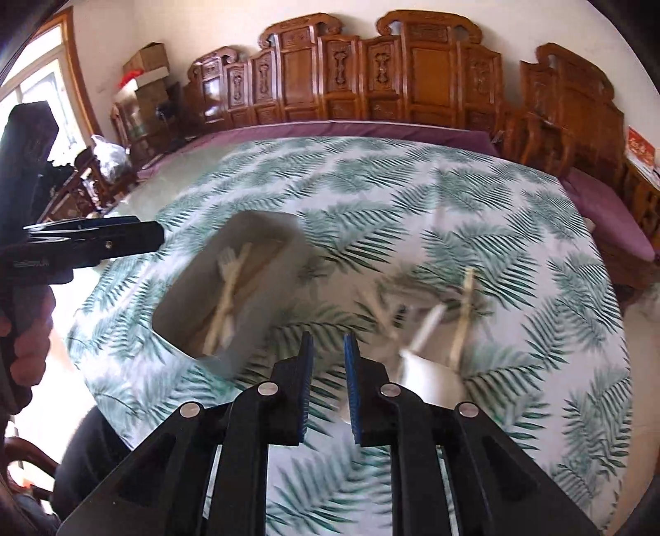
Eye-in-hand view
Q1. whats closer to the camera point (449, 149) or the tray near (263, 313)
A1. The tray near (263, 313) is closer.

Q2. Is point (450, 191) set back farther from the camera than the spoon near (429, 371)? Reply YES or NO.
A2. YES

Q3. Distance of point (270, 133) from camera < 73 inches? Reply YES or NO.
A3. YES

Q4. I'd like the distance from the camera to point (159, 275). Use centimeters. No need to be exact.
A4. Approximately 36 centimeters.

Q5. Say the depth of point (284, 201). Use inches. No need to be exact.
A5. The depth is 17 inches.

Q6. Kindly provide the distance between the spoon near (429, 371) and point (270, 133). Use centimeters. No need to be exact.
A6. Around 131 centimeters, point to point.

